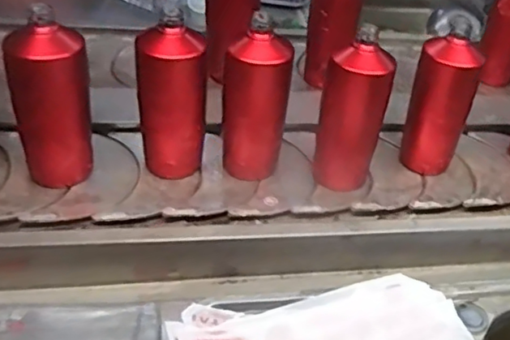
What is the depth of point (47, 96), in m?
0.66
